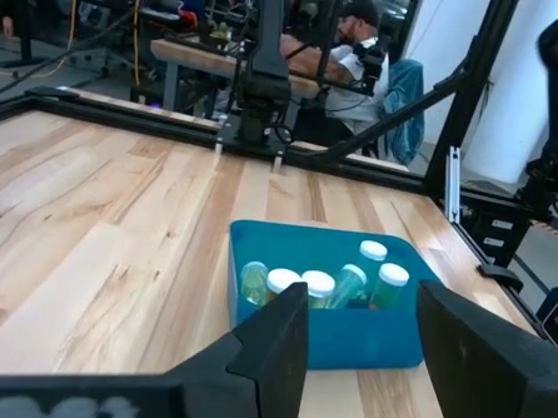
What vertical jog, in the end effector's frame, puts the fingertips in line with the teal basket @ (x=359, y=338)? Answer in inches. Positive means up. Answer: -5
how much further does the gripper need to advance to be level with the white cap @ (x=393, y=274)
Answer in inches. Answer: 10
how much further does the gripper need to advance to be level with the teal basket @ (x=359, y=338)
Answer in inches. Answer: 7
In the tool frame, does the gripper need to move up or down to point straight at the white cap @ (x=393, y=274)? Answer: down
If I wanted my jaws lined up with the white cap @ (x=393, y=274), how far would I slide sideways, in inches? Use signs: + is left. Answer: -2
